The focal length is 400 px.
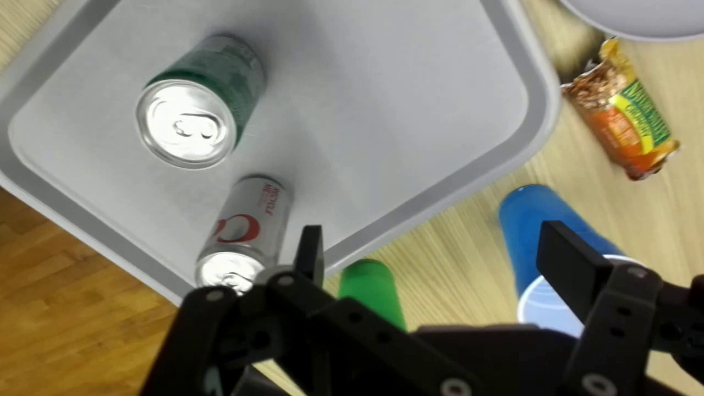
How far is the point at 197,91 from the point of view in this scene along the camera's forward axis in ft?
0.69

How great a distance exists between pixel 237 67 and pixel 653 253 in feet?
1.46

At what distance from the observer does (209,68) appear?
0.23 m

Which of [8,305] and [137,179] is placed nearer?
[137,179]

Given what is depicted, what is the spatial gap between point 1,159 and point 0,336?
178.2 cm

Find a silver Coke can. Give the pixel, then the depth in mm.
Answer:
(242, 225), 294 mm

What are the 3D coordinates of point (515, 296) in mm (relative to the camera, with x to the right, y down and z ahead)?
(180, 116, 453)

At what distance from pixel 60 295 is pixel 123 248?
55.31 inches

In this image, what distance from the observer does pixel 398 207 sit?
378 millimetres

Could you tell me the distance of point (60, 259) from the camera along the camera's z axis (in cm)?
136.8

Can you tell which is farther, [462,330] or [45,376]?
[45,376]

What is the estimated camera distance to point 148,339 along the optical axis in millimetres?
1603

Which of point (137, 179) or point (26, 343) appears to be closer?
point (137, 179)

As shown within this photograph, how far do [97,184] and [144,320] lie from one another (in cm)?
140.8

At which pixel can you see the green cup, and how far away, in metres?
[372,286], 0.384 metres

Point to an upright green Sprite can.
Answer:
(220,77)

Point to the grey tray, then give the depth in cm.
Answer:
[395, 110], 32.7 cm

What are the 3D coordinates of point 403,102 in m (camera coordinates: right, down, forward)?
(0.038, -0.073, 0.323)

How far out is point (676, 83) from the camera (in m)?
0.32

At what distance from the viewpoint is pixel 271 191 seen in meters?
0.34

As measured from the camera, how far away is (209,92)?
211 mm

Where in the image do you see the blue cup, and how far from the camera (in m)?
(520,225), 0.338 m
